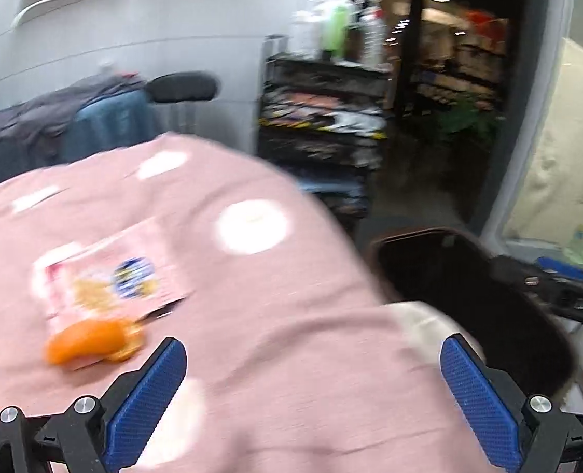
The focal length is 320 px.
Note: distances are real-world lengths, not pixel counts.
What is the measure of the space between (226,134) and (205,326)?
1294 millimetres

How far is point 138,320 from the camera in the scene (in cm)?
24.0

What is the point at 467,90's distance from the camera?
3.516 meters

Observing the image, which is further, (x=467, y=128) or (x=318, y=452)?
(x=467, y=128)

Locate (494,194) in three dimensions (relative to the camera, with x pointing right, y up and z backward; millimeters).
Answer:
(1100, 241, -1481)

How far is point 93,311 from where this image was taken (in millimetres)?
229

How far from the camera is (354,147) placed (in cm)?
76.9

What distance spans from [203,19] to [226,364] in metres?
1.392

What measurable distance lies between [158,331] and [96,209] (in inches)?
6.45

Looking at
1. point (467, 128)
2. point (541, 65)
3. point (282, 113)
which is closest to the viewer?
point (282, 113)

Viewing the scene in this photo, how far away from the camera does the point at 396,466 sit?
0.392 feet

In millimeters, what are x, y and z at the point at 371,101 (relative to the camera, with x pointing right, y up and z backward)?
(214, 375, -808)

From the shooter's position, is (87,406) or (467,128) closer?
(87,406)

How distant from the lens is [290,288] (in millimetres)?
229

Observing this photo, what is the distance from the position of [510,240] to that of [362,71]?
1399 mm

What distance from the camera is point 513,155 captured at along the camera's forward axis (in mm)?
1299

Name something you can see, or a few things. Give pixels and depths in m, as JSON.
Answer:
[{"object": "pink spotted cloth", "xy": [261, 315], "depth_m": 0.207}]

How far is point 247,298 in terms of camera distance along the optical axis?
0.766ft
